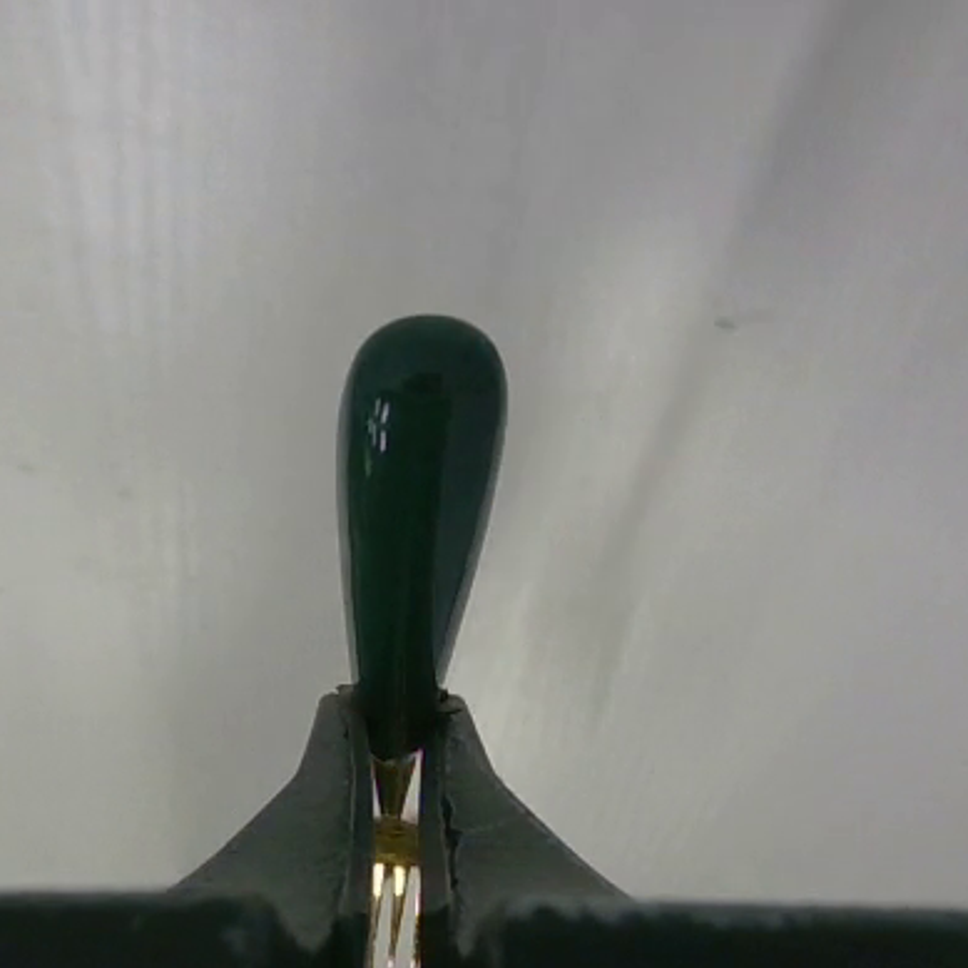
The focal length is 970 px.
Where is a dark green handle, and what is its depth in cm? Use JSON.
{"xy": [424, 394], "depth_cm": 8.3}
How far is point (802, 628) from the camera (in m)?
0.235
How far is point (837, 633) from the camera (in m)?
0.234
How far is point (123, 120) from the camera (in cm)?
18.1
